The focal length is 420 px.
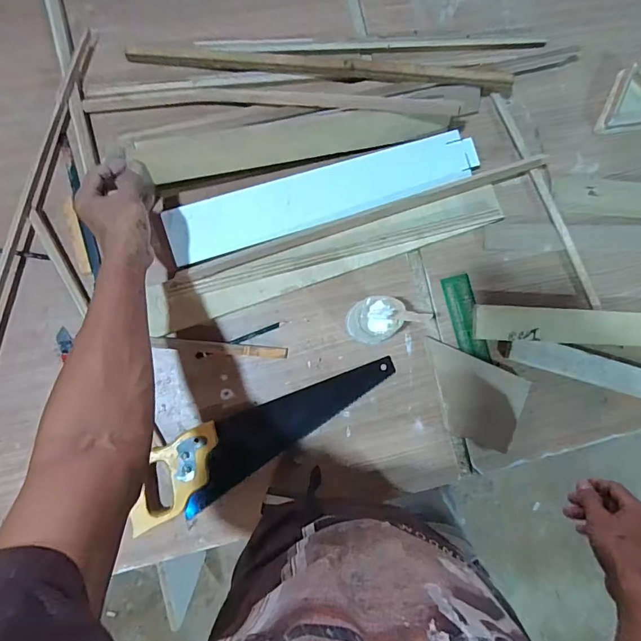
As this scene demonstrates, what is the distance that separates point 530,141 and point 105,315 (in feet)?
2.188

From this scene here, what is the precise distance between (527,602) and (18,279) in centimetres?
157.6

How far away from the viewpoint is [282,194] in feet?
2.042

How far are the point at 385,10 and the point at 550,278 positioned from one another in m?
0.499

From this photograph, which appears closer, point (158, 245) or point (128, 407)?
point (128, 407)

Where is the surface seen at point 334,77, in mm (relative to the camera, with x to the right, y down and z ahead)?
(20, -356, 621)

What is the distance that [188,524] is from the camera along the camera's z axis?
58.7 cm

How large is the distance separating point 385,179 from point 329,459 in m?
0.417

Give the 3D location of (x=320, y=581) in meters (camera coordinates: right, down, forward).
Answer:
(0.000, 0.185, 0.301)

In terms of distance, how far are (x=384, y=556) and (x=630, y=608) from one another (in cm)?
25.9

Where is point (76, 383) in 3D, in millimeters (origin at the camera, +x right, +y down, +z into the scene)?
(-206, 53, 358)

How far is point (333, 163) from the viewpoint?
2.065 ft

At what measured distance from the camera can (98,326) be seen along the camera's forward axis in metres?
0.396

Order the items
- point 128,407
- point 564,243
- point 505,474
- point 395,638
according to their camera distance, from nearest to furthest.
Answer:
point 395,638, point 128,407, point 564,243, point 505,474

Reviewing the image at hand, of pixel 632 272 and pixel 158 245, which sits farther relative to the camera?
pixel 632 272

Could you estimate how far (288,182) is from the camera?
0.623 meters

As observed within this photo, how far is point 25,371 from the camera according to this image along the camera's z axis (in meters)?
0.608

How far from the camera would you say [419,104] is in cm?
63.7

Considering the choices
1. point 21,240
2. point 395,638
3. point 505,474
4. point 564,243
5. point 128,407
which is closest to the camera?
point 395,638

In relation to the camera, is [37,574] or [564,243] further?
[564,243]

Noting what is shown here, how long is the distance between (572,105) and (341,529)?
0.728m

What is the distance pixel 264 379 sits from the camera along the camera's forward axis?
617 mm

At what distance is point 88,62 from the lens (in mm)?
611
